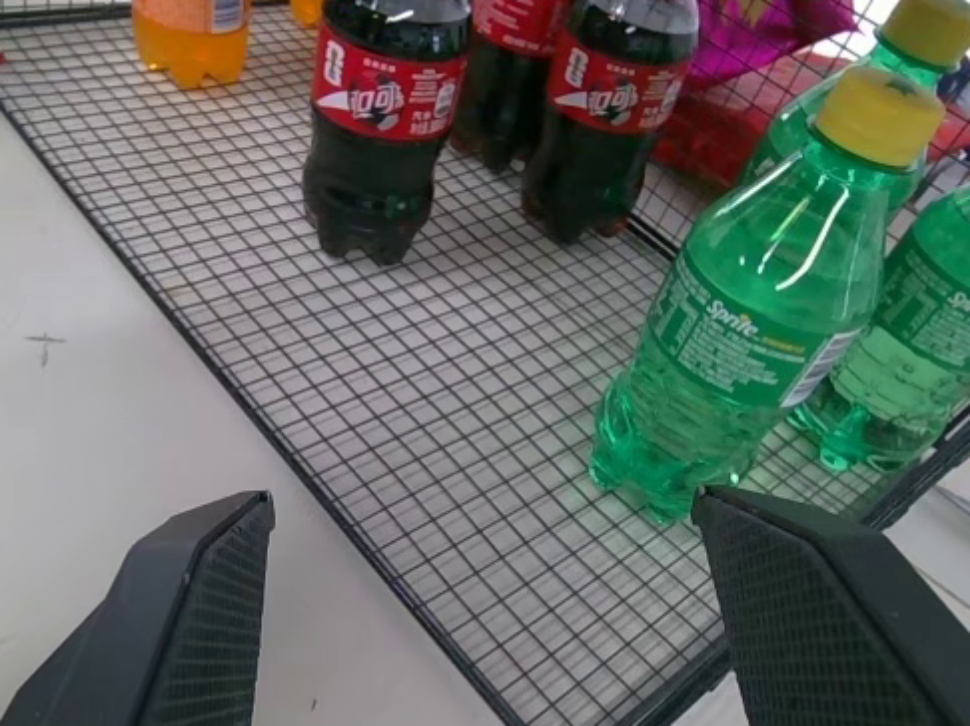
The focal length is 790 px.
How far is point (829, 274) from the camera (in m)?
0.23
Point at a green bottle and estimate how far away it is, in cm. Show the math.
Pixel: (759, 334)
Edge pixels: (608, 489), (927, 91)
Apparent size = √((927 - 608)² + (489 - 91)²) = 510 px
Real size ≈ 16.4 cm
Distance = focal length × real size / apparent size = 790 × 16.4 / 510 = 25.4 cm
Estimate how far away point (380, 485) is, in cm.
30.4
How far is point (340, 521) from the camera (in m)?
0.29
